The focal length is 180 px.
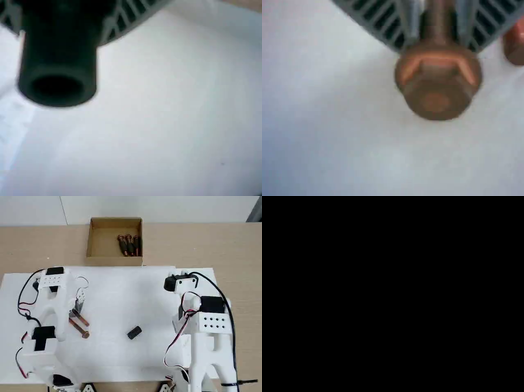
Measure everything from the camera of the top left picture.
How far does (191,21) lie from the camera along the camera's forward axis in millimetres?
173
